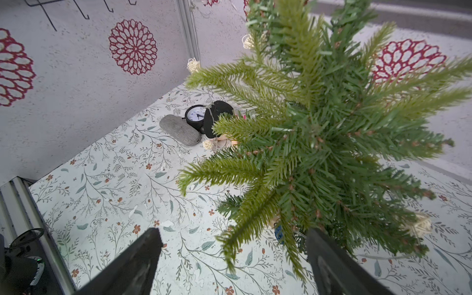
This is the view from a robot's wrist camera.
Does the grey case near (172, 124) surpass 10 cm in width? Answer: no
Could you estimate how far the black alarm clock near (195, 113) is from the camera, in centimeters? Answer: roughly 57.5 cm
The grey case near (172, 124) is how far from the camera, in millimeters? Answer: roughly 546 mm
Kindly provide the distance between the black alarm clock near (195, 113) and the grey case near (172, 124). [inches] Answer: roughly 3.3 in
